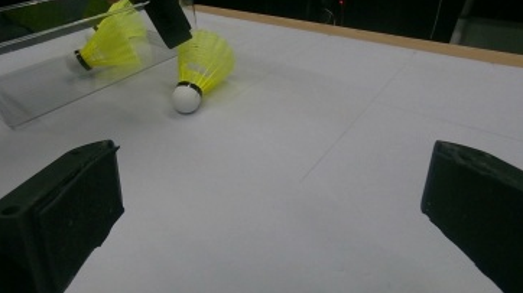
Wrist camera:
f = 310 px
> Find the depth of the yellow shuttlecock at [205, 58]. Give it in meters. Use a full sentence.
The distance from the camera to the yellow shuttlecock at [205, 58] is 0.303 m.
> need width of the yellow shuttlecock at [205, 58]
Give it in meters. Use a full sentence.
The yellow shuttlecock at [205, 58] is roughly 0.049 m across.
